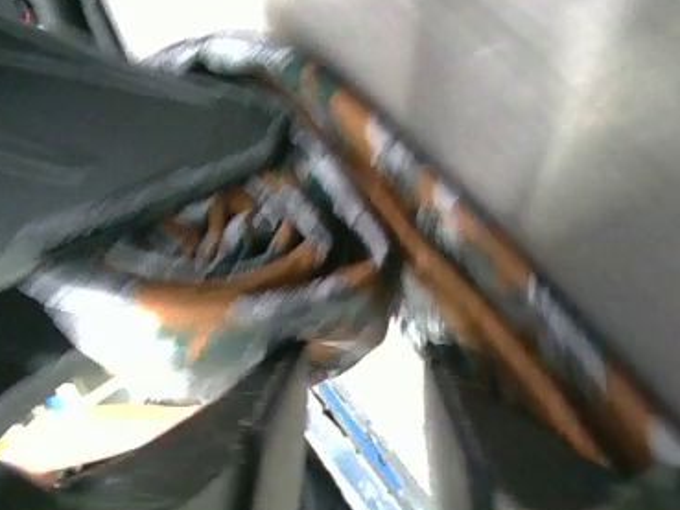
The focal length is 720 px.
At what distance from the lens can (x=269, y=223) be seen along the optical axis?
0.143m

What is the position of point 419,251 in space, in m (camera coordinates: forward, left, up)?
(0.127, -0.014, 0.001)

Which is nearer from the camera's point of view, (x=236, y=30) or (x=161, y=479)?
(x=161, y=479)

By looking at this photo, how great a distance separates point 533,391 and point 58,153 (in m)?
0.093

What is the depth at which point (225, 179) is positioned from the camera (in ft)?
0.444

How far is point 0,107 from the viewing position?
0.139 m

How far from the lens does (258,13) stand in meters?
0.141

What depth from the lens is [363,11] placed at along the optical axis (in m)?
0.103

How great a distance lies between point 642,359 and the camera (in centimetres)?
9.1

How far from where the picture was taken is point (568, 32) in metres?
0.068

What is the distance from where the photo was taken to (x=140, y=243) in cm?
14.0

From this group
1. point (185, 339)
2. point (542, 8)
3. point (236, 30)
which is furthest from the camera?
point (236, 30)

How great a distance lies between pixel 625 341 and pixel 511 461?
0.023 m

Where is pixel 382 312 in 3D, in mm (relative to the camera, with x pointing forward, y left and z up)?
(139, -8, -11)

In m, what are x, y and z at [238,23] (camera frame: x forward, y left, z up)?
(0.157, 0.022, 0.050)

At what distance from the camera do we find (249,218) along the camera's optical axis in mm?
144

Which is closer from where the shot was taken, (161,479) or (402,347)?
(161,479)

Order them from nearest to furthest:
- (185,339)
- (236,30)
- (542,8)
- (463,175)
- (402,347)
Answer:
(542,8)
(463,175)
(185,339)
(236,30)
(402,347)

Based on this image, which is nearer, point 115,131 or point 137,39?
point 115,131

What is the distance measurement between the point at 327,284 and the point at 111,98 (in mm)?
55

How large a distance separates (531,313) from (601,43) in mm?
49

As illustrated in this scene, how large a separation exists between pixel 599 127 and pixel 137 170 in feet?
0.288
